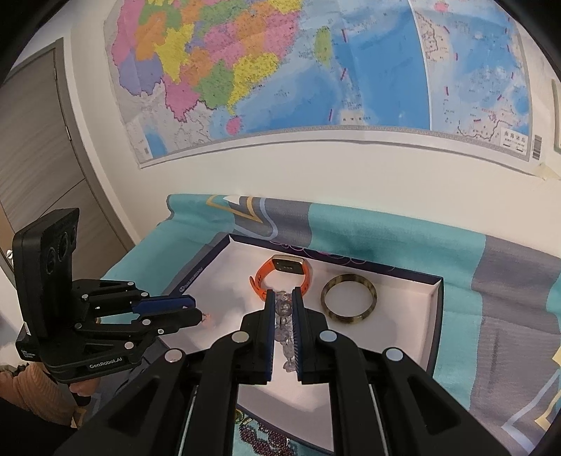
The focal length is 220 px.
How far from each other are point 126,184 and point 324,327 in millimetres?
1086

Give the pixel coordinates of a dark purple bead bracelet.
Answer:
(259, 438)

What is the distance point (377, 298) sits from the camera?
0.679 ft

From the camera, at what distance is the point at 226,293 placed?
0.272 m

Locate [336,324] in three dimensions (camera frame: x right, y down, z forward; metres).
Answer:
(0.056, 0.083, 0.201)

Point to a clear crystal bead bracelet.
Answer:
[285, 322]

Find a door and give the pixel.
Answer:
(35,140)

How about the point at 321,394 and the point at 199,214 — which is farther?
the point at 199,214

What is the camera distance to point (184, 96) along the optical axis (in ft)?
0.995

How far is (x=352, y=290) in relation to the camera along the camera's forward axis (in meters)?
0.230

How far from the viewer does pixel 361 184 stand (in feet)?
0.844

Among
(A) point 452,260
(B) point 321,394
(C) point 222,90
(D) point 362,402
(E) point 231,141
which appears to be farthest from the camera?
(E) point 231,141

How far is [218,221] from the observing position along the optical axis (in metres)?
0.446

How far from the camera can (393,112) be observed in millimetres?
176

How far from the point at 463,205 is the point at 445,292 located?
0.106 m

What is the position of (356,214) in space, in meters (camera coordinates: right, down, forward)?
(0.100, -0.038, 0.275)

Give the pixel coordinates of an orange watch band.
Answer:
(280, 272)

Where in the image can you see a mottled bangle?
(349, 298)

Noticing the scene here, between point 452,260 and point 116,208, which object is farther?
point 116,208

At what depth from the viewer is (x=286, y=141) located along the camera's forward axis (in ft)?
0.905

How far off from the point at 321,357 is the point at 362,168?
0.234 m

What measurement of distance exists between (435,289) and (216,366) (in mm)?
225
